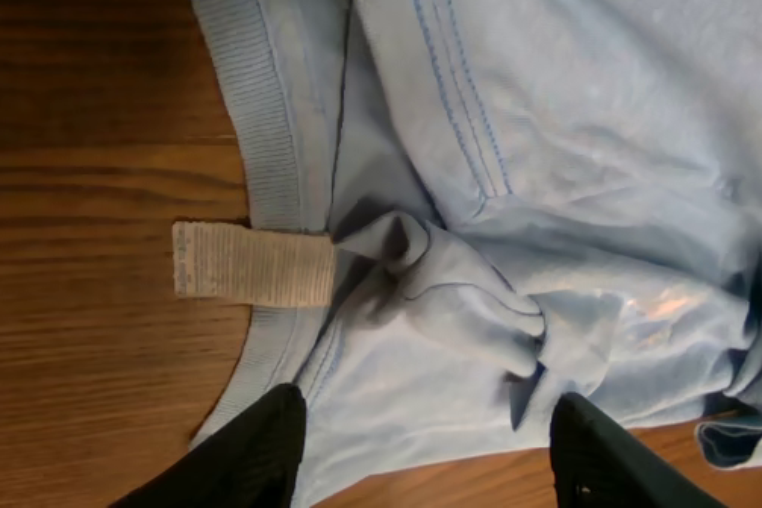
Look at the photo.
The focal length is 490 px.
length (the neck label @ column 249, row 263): 4.9 centimeters
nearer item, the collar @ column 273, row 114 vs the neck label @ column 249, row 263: The collar
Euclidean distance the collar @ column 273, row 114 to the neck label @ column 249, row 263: 4.9 centimeters
